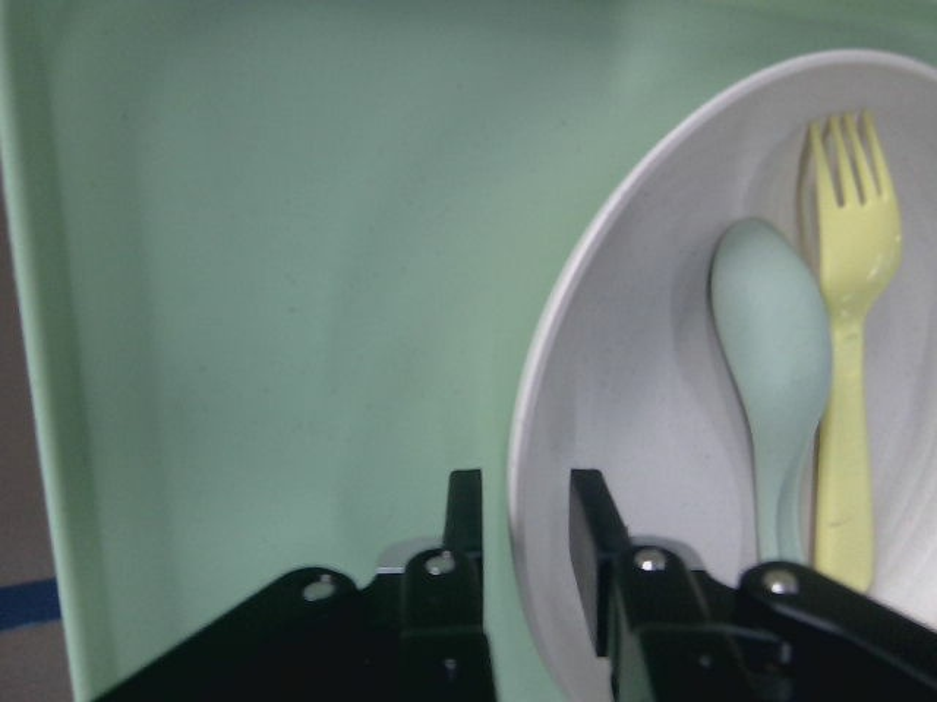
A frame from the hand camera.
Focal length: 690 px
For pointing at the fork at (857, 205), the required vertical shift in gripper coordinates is up.
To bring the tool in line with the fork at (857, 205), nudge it right.
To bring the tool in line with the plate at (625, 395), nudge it right.
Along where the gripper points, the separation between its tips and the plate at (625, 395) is 0.7 inches.
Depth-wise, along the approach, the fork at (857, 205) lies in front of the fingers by 1.5 inches.
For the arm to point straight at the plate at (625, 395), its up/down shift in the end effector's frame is 0.9 inches up.
